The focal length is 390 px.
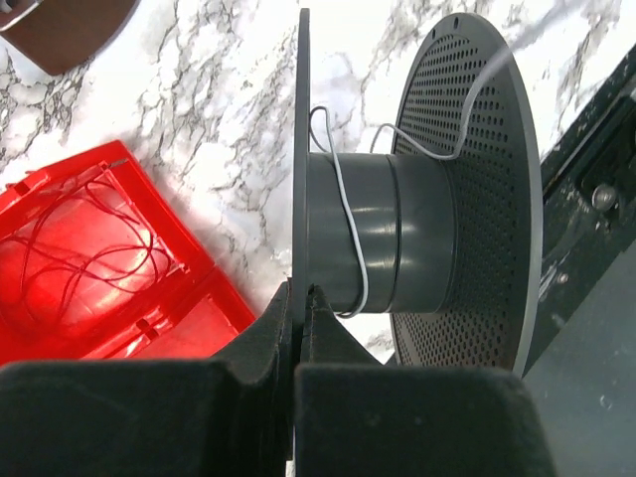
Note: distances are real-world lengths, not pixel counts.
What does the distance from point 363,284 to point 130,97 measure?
0.262m

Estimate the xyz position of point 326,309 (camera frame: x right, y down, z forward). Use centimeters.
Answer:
(0.2, 1.9, 11.4)

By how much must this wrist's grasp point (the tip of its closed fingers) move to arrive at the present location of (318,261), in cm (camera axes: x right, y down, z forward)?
(0.5, -1.1, 0.5)

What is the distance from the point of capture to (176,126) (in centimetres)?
32.1

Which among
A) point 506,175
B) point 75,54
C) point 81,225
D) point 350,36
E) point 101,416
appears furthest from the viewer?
point 350,36

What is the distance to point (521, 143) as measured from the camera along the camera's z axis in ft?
0.377

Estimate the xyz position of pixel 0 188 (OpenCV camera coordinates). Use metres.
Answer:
(-0.250, -0.043, 0.301)

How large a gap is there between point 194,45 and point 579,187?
41.0 centimetres

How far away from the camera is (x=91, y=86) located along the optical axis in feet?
0.989

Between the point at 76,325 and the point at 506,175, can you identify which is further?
the point at 76,325

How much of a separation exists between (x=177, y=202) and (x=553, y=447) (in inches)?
21.08

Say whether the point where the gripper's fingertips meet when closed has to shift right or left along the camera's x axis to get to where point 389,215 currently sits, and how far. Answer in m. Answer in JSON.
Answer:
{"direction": "right", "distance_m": 0.034}

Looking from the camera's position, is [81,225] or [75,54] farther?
[81,225]

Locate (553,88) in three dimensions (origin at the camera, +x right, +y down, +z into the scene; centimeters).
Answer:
(23.6, -15.7, 39.2)

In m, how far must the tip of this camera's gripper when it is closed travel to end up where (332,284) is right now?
0.015

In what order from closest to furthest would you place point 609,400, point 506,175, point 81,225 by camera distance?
point 506,175
point 81,225
point 609,400

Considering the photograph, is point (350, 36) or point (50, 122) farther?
point (350, 36)

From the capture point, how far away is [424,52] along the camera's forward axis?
194 millimetres

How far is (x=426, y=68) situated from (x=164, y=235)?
216 mm

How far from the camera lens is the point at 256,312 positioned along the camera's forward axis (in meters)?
0.368

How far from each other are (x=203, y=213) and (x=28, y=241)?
0.139m

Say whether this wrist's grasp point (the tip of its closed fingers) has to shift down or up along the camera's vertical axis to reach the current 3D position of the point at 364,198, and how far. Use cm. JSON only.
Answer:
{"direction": "up", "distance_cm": 3.7}

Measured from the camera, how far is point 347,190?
0.520 feet

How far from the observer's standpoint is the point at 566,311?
45.0 cm

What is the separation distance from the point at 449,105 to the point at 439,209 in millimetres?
46

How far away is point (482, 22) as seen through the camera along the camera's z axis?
5.42 inches

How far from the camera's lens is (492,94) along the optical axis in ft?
0.431
